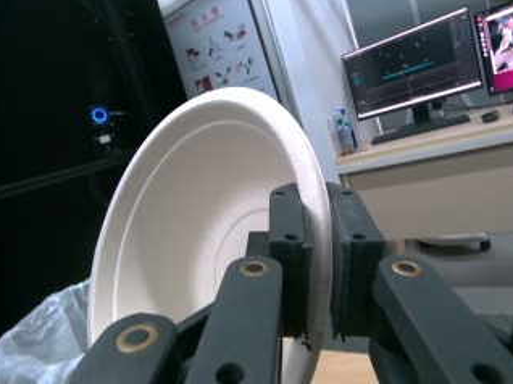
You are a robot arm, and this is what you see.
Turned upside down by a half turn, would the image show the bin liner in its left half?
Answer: No
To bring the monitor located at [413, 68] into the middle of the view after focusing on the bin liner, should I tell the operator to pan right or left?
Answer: Right
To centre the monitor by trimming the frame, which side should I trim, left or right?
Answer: Left
